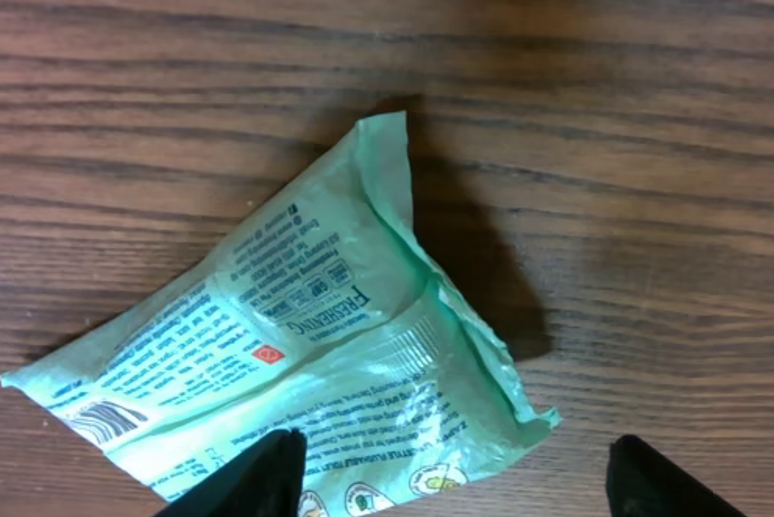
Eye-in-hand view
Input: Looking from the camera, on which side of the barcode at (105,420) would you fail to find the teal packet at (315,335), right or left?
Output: left
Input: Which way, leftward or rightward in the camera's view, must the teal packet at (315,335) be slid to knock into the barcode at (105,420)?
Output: leftward
